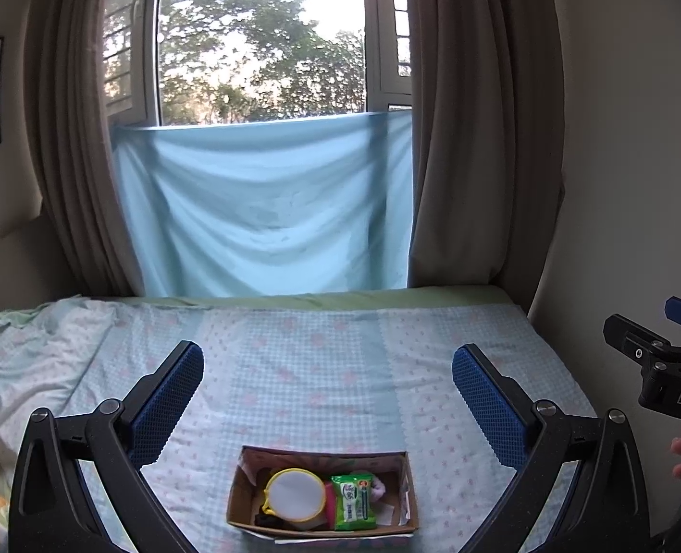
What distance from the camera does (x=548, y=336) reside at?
97.6 centimetres

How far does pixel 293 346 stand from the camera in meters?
0.87

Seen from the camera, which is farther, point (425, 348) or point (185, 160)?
point (185, 160)

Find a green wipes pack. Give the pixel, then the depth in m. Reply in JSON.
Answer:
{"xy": [353, 502], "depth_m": 0.420}

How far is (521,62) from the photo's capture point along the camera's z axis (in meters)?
0.67

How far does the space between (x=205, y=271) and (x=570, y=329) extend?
1.55 meters

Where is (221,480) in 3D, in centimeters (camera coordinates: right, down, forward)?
(-25.2, 45.3, 49.8)

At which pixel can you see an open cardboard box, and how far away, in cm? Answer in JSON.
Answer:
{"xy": [238, 490], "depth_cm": 42.4}

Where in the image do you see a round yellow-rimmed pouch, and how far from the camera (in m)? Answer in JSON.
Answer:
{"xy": [294, 493], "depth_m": 0.430}

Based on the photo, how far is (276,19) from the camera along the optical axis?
0.79 metres

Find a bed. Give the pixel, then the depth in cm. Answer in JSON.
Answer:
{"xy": [329, 351], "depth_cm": 85.1}

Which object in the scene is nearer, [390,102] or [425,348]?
[425,348]

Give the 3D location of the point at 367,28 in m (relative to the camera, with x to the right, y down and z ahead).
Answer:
(0.110, -0.915, 0.810)

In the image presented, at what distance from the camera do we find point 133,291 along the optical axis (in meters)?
1.10

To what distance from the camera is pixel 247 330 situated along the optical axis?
3.016 feet

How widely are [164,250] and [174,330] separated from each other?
1.638 ft

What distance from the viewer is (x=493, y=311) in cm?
94.8

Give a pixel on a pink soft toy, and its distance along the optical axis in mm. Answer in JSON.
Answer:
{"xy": [378, 484], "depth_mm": 472}

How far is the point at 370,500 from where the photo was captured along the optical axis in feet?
1.49

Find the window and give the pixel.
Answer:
(262, 43)

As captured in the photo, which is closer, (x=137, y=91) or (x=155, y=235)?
(x=137, y=91)

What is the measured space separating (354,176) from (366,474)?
0.99 m

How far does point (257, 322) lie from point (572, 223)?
46.01 inches
